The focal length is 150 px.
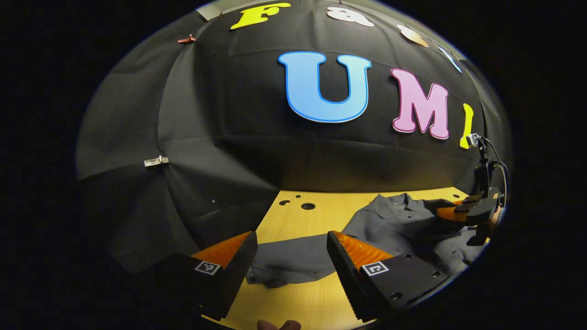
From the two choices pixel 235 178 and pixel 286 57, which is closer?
pixel 286 57

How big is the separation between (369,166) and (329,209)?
259 millimetres

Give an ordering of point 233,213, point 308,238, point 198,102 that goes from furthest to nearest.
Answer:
point 233,213 > point 198,102 > point 308,238

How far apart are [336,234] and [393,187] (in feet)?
2.01

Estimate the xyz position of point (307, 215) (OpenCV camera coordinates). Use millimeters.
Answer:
(48, 176, 455)

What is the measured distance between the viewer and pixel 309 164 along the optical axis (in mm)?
571

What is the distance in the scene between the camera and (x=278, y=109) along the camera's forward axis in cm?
46.2

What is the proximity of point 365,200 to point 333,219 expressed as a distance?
0.699 ft

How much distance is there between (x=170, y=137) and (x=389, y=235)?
2.640ft

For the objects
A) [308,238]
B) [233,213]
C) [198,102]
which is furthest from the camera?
[233,213]

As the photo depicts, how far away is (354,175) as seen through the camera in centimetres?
57.2

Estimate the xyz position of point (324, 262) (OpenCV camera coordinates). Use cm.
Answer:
(6.7, 22.8, 24.6)

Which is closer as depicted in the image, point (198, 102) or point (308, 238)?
point (308, 238)

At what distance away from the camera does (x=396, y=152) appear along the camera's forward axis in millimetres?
485

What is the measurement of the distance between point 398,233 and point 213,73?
0.89m

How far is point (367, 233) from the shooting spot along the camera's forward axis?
0.34 m

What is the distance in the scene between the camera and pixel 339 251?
96 millimetres

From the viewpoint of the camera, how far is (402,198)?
50.0cm

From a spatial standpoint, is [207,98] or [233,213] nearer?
[207,98]

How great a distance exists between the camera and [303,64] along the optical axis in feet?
1.26

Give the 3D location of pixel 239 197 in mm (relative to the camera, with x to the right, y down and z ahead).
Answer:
(-228, 144, 591)

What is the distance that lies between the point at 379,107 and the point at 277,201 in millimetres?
558

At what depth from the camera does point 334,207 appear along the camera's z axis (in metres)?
0.50
